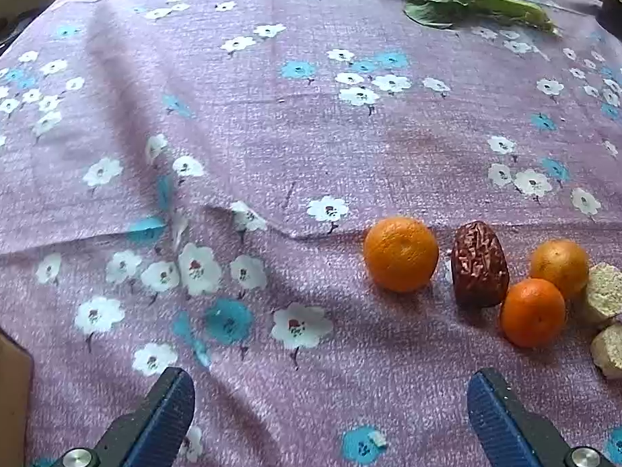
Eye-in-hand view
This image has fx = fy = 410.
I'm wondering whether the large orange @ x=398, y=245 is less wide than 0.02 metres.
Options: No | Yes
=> No
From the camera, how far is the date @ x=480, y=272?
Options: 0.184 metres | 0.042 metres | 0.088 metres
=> 0.184 metres
